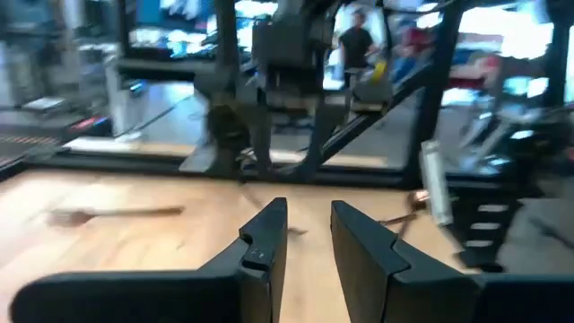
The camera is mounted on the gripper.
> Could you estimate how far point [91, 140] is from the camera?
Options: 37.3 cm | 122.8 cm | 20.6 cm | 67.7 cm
67.7 cm
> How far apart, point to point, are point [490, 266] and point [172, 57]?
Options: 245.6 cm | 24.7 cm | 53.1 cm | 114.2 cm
114.2 cm
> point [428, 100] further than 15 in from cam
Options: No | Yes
Yes
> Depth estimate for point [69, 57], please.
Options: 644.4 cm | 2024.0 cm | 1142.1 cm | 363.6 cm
363.6 cm
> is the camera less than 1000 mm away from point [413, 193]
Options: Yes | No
Yes
